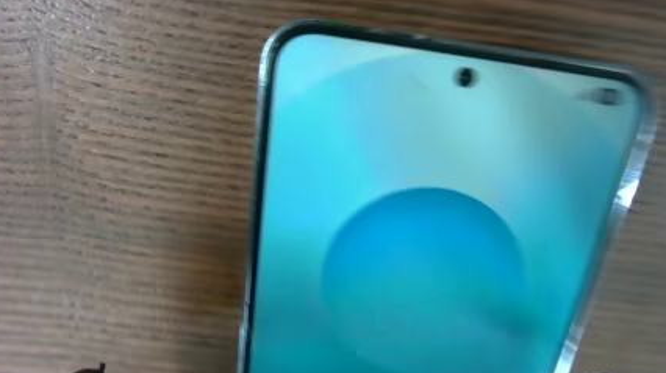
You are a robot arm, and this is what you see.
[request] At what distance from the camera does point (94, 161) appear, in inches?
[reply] The camera is separated from point (94, 161) by 4.3 inches.
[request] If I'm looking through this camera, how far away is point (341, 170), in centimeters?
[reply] The distance from the camera to point (341, 170) is 9.7 centimeters.
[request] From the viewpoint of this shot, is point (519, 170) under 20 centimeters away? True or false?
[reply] True.
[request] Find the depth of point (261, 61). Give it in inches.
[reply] The z-distance from the camera to point (261, 61) is 4.0 inches.
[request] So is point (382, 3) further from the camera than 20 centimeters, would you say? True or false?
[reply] False.
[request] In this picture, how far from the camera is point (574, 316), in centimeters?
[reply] The z-distance from the camera to point (574, 316) is 10.7 centimeters.
